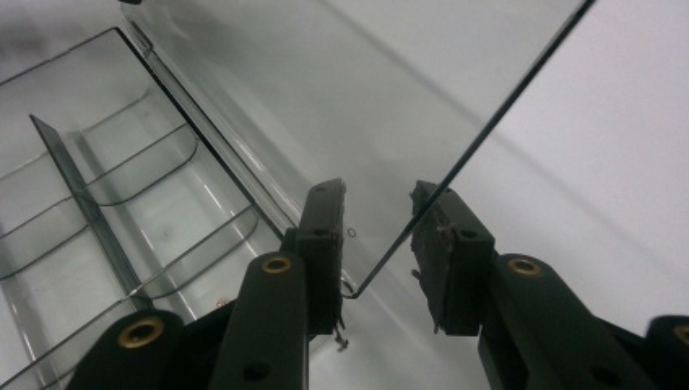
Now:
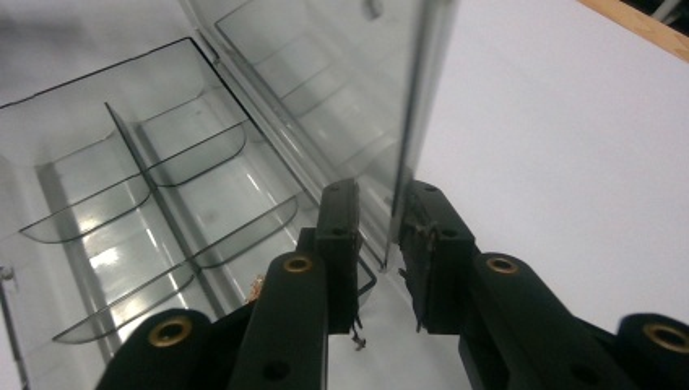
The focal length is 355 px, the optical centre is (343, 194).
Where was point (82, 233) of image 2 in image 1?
[19, 267]
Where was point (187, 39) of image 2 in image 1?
[113, 30]
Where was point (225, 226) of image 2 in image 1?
[180, 245]
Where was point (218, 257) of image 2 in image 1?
[171, 283]
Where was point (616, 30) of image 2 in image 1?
out of view
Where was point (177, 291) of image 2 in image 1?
hidden
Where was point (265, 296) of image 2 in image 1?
on the gripper
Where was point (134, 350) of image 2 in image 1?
on the gripper
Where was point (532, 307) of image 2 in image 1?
on the gripper
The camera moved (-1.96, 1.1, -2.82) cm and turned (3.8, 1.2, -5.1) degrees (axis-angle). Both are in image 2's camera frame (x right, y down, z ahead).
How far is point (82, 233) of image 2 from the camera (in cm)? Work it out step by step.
Same point in image 1: (19, 267)
Lens distortion: small
With the camera's turn undone = (19, 267) rotated by (-3.8, -1.2, 5.1) degrees = (-6, 263)
Parallax in x = -6 - 82 = -88 px
Pixels from centre = -6 - 343 = -349 px
Depth = (focal length * move right - pixels from centre * move ahead) / parallax = (355 * (-1.96) - (-349) * (-2.82)) / (-88) = (-695.8 - 984.18) / (-88) = -1679.98 / (-88) = 19.1 cm
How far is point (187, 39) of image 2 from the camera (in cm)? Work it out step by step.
Same point in image 1: (113, 30)
Lens distortion: small
With the camera's turn undone = (113, 30) rotated by (-3.8, -1.2, 5.1) degrees = (124, 36)
Parallax in x = 124 - 187 = -63 px
Pixels from centre = 124 - 343 = -219 px
Depth = (focal length * move right - pixels from centre * move ahead) / parallax = (355 * (-1.96) - (-219) * (-2.82)) / (-63) = (-695.8 - 617.58) / (-63) = -1313.38 / (-63) = 20.8 cm
